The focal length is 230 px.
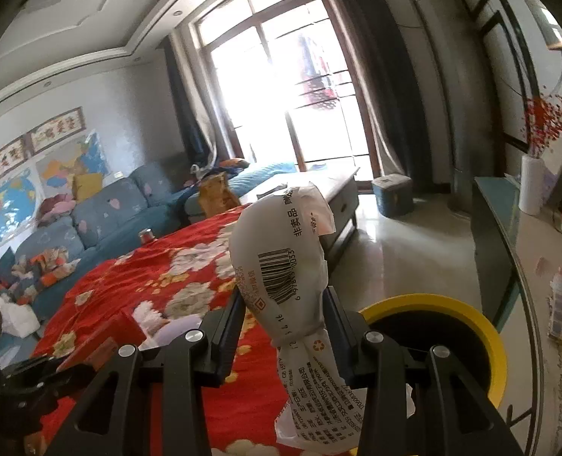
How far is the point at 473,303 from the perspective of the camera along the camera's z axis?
0.704 metres

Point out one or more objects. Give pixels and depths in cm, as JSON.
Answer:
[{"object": "white bag", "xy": [282, 259], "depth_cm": 10.9}]

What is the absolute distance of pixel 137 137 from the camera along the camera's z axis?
264.2 centimetres

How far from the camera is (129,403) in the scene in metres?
0.041

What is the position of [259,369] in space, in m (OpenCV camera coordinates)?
(-0.025, 0.160, 0.227)

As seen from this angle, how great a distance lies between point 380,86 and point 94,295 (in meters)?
1.995

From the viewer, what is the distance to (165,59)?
2185 mm

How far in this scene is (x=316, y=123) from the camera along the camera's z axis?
2.217 meters

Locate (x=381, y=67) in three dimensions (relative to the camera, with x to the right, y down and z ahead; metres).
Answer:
(0.730, -1.193, 1.289)

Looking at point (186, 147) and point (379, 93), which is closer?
point (379, 93)

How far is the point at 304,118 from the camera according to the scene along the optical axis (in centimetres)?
225.3

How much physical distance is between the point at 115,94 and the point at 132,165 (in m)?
1.147

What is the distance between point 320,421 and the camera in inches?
3.18

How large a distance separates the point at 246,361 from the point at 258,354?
1.8cm

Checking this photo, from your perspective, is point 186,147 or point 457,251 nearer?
point 457,251

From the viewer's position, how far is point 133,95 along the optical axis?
247.5 cm

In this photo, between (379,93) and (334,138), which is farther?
(334,138)

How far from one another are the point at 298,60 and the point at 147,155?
2362 mm
